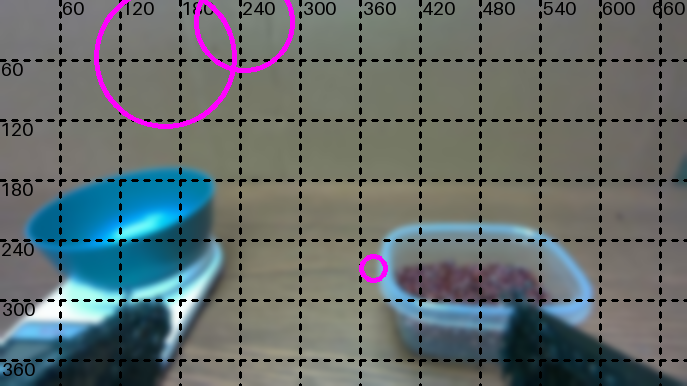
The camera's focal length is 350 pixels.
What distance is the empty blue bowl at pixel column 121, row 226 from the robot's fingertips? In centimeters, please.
approx. 40.8 cm
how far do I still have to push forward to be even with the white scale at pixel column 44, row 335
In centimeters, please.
approx. 14.9 cm
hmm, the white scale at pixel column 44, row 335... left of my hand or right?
left
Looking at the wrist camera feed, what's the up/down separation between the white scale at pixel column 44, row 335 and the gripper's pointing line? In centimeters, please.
down by 17.0 cm
